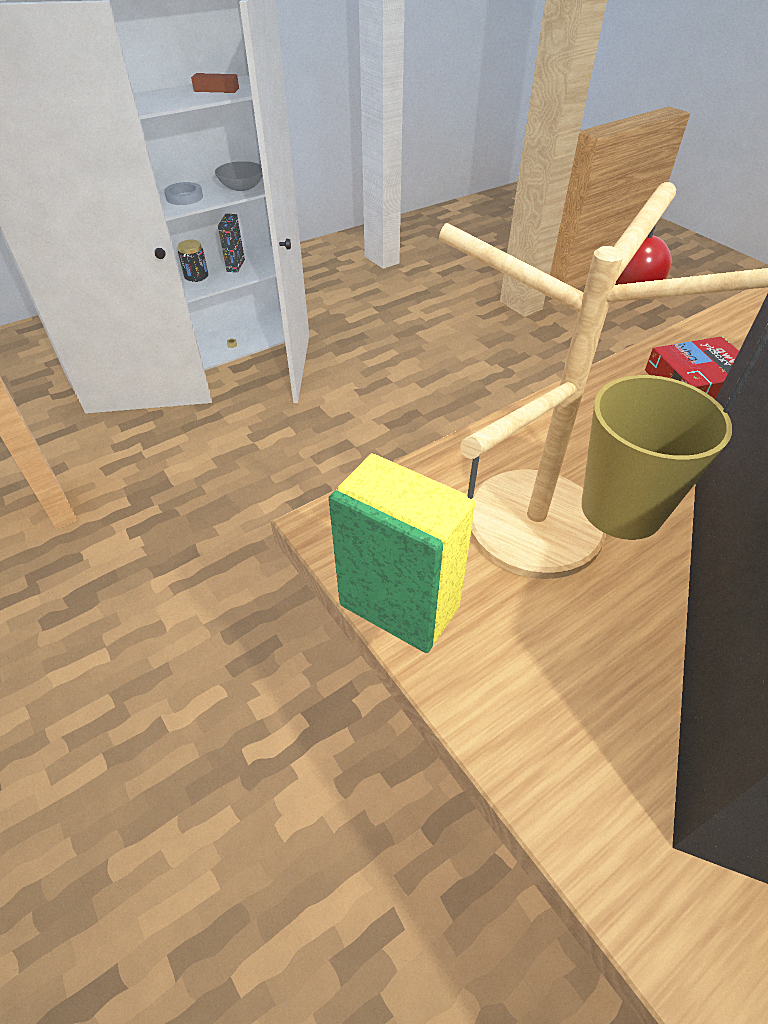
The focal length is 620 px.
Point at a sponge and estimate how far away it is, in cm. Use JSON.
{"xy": [400, 549], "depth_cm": 28.4}
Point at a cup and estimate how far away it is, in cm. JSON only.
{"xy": [640, 476], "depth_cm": 35.1}
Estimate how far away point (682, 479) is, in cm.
34.9
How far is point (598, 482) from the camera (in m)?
0.38
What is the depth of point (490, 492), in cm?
51.5
